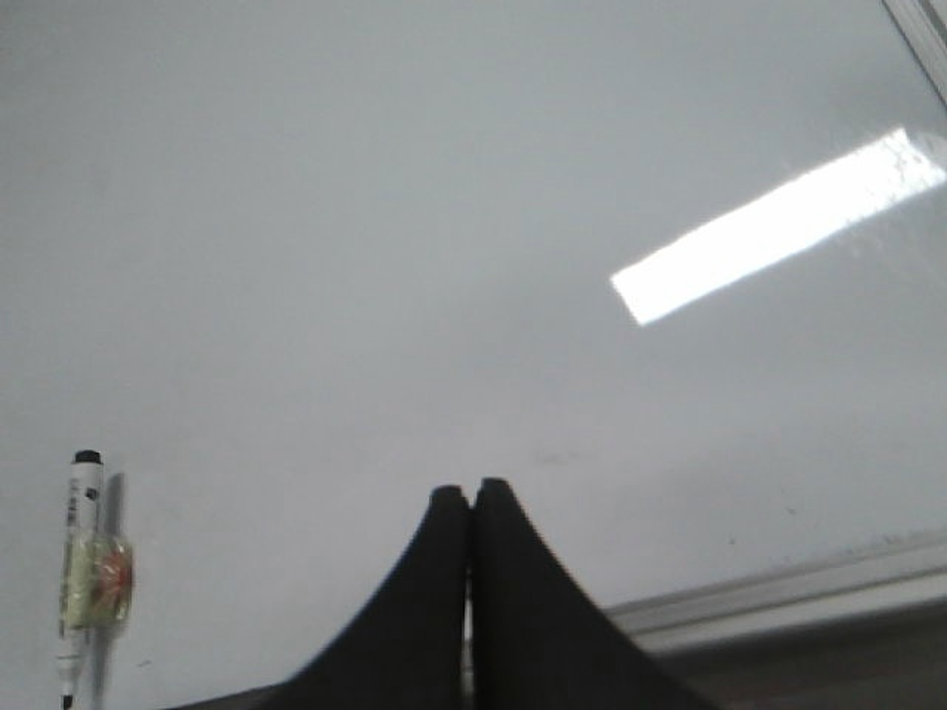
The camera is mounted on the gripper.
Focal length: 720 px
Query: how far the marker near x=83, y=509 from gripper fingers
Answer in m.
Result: roughly 0.360 m
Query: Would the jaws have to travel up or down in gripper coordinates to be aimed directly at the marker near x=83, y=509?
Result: down
